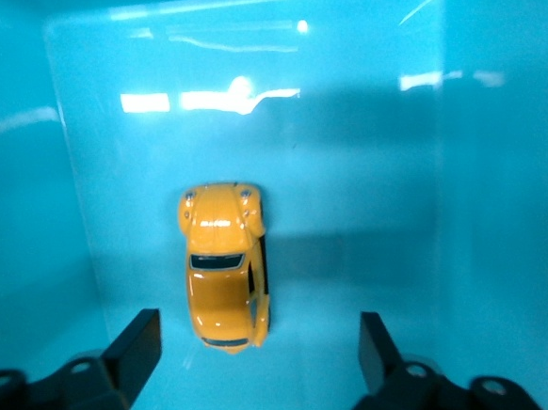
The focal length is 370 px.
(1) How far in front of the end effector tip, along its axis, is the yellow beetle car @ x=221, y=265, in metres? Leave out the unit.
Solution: 0.038
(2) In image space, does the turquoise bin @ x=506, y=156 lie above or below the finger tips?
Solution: Above.
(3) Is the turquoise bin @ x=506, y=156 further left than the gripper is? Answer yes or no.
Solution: No.
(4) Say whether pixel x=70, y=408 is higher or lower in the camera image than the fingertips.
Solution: Lower.
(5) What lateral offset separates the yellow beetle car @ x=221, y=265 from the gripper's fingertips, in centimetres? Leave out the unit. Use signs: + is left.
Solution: 2.4
